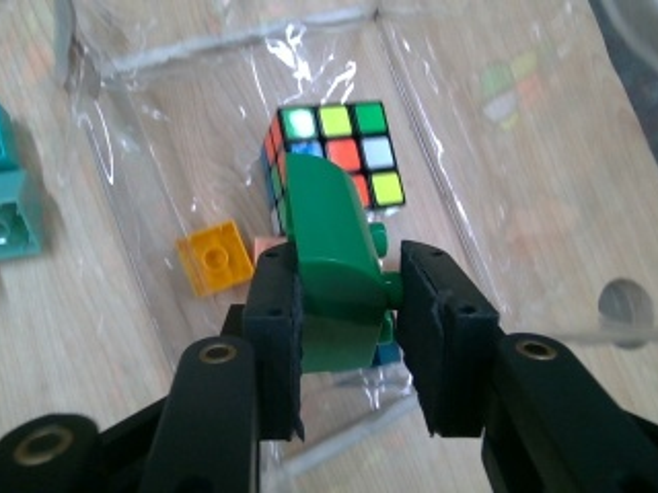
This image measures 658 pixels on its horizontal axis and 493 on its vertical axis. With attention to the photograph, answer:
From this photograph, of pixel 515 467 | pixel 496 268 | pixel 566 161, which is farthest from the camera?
pixel 566 161

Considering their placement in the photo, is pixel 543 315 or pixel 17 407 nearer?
pixel 17 407

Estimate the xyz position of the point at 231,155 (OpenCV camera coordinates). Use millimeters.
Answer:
(-57, -53, 258)

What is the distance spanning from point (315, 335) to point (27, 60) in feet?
0.800

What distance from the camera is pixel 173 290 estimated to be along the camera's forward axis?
23.7cm

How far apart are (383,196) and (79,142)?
0.165m

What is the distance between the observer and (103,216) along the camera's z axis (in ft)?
0.765

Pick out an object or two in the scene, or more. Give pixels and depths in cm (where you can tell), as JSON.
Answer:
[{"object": "green block", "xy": [332, 241]}, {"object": "orange brick", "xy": [214, 255], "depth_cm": 22.7}, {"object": "puzzle cube", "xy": [342, 155]}]

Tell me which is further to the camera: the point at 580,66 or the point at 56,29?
the point at 580,66

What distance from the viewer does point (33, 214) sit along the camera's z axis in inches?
8.35

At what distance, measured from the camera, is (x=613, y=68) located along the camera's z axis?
358 millimetres

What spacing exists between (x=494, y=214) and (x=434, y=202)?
4.5cm

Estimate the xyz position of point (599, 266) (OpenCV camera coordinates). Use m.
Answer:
(0.192, 0.014, 0.323)

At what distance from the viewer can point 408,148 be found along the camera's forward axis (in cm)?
29.2

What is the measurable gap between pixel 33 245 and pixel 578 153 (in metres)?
0.356

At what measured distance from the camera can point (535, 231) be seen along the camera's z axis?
311 mm

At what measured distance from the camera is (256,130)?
0.265 meters

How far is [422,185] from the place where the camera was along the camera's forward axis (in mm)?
291
